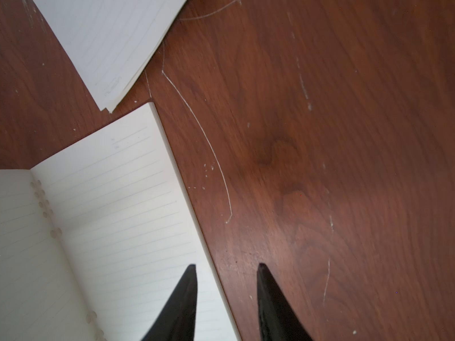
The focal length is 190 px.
Q1. Tell me how the hand must move, in its own frame, to be at the page @ [22, 295].
(A) 0.166 metres right, then 0.064 metres up, then 0.029 metres forward
(B) 0.166 metres left, then 0.064 metres down, then 0.029 metres forward
(C) 0.166 metres left, then 0.064 metres up, then 0.029 metres forward
(D) 0.166 metres right, then 0.064 metres down, then 0.029 metres forward
A1. B

Q2. Report the distance the notebook @ [83, 235] lies ahead of the fingertips along the gripper's heading.
(A) 0.072 metres
(B) 0.180 metres
(C) 0.114 metres
A2. A

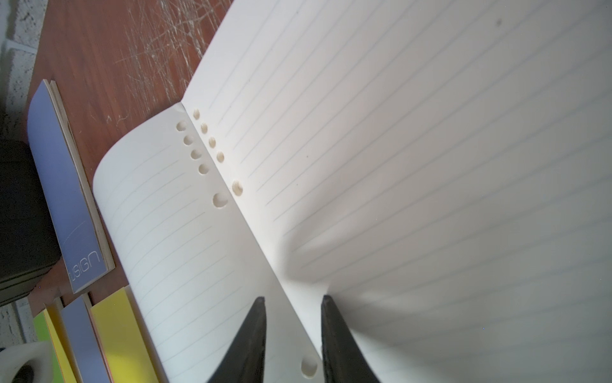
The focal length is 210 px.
Q3. Tell me how the hand must move, in its own frame, to be at the yellow notebook @ [118, 331].
(A) 0.194 metres left, then 0.141 metres down, then 0.077 metres forward
(B) 0.194 metres right, then 0.141 metres up, then 0.077 metres forward
(C) 0.194 metres right, then 0.141 metres down, then 0.077 metres forward
(D) 0.194 metres left, then 0.141 metres up, then 0.077 metres forward
A3. A

Q4. Report the distance the page @ [196, 267] lies ahead of the fingertips along the gripper's heading.
(A) 0.176 metres
(B) 0.088 metres
(C) 0.044 metres
(D) 0.022 metres
A4. D

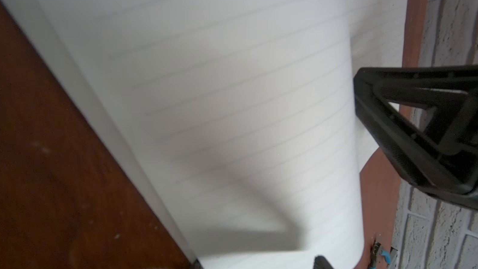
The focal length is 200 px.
Q5. Tell me how the hand must move, in its own frame, to be at the notebook @ [211, 56].
(A) 0.016 metres left, then 0.083 metres up, then 0.006 metres forward
(B) 0.016 metres left, then 0.083 metres down, then 0.006 metres forward
A5. A

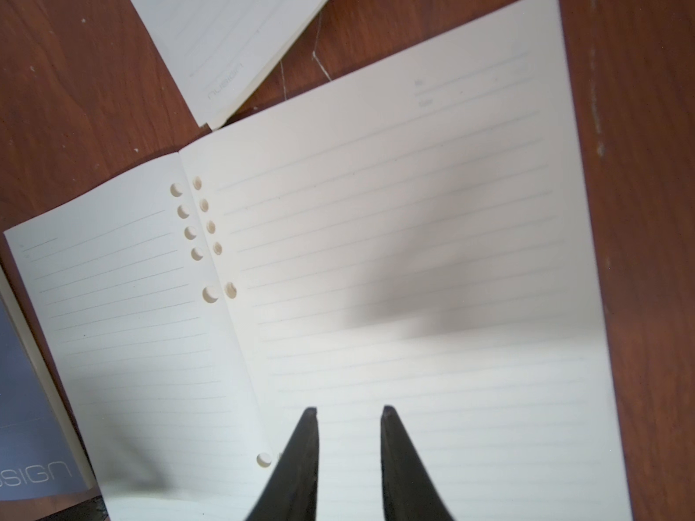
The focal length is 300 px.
Q6. Tell me how the hand must move, in its own frame, to be at the notebook @ [347, 260].
(A) 0.005 metres left, then 0.033 metres down, then 0.048 metres forward
(B) 0.005 metres left, then 0.033 metres up, then 0.048 metres forward
A6. B

